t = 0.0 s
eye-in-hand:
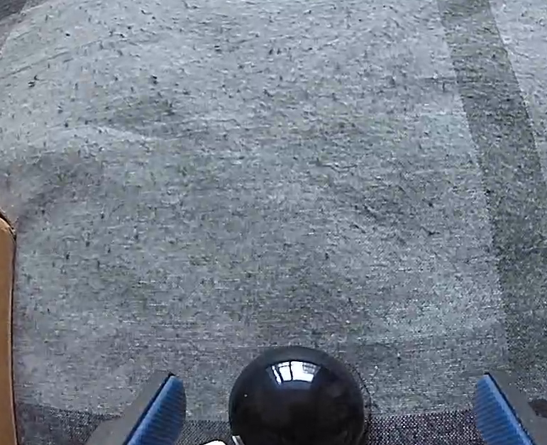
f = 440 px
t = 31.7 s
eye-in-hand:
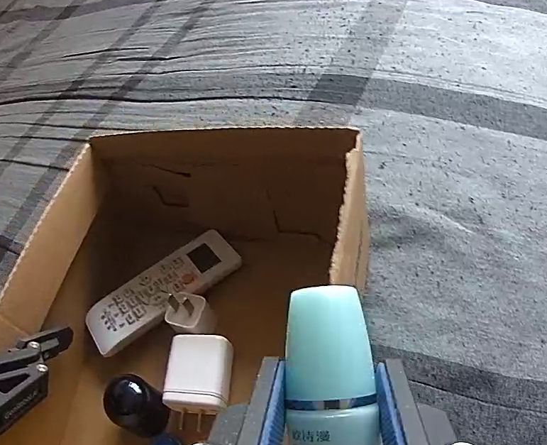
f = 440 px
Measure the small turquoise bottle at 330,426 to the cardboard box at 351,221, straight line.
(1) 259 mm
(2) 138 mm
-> 2
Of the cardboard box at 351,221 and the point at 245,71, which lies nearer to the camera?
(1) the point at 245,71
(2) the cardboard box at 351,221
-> 2
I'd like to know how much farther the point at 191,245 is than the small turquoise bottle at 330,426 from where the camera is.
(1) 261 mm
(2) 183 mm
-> 1
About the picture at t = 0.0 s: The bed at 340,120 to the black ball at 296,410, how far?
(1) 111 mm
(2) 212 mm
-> 1
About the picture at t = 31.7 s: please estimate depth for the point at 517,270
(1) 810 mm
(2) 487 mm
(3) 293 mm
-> 3
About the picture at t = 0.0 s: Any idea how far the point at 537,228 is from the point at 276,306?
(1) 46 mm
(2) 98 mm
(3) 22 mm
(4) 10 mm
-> 2
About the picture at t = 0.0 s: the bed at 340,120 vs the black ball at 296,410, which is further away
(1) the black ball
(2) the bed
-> 2
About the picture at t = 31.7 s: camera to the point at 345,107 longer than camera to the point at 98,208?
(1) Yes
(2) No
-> 1
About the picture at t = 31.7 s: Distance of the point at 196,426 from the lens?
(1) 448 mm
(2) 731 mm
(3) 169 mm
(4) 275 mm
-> 4
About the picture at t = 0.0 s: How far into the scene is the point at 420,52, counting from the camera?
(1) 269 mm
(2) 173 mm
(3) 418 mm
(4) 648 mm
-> 2
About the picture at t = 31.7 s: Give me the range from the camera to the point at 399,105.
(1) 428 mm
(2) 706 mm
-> 1
